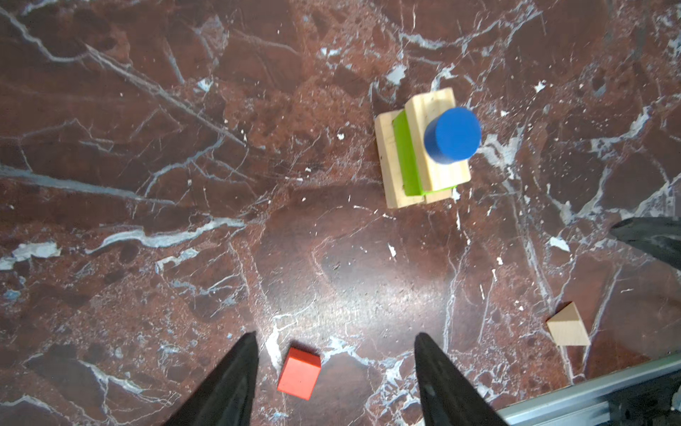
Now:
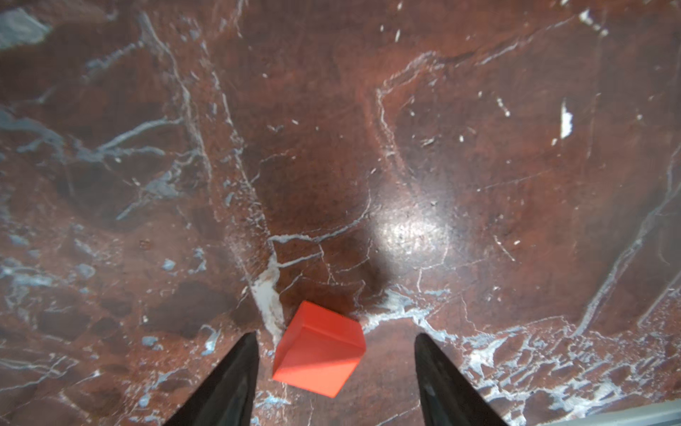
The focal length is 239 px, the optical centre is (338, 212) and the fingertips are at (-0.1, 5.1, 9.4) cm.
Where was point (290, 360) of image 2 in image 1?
[284, 379]
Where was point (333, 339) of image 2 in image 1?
[304, 363]
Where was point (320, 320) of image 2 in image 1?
[299, 356]
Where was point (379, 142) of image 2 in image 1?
[315, 270]
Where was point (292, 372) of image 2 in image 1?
[286, 385]
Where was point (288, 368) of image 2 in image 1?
[284, 383]
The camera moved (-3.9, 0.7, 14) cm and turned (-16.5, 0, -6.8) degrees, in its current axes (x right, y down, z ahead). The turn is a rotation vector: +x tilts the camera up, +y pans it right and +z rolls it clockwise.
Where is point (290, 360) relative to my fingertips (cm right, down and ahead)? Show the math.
In image 1: (284, 379)
Lens distortion: small, but non-square pixels can throw off triangulation
Estimated depth ≈ 9.8 cm
Right of the camera ≈ -2.0 cm
Down from the camera ≈ 5.7 cm
From the fingertips = (right, down, depth) − fingertips = (-2.0, 5.7, 9.8) − (-0.1, 5.1, 9.4) = (-1.9, 0.6, 0.4) cm
Between the fingers? yes
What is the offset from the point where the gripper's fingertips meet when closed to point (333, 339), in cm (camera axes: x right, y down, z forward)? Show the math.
In image 1: (304, 363)
Lens distortion: small, but non-square pixels can throw off triangulation
Estimated depth ≈ 9.7 cm
Right of the camera ≈ -0.2 cm
Down from the camera ≈ 4.8 cm
From the fingertips = (right, down, depth) − fingertips = (-0.2, 4.8, 9.7) − (-0.1, 5.1, 9.4) = (-0.1, -0.3, 0.3) cm
Between the fingers? yes
